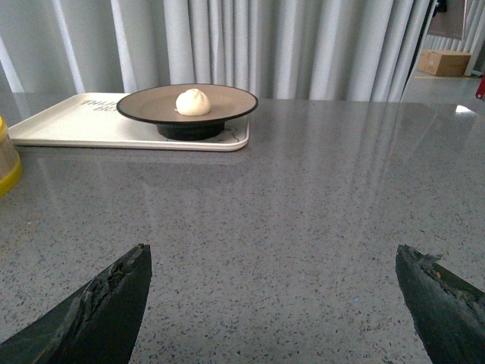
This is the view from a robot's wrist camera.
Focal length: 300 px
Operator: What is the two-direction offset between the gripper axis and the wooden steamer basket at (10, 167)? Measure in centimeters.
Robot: It's 27.9 cm left and 8.6 cm down in the gripper's frame.
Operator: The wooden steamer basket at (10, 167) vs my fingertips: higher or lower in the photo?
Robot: The wooden steamer basket at (10, 167) is higher in the photo.
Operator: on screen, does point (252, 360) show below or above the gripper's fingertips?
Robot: In the photo, point (252, 360) is below the gripper's fingertips.
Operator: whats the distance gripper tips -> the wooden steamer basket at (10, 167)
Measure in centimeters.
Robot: 37.6 cm away.
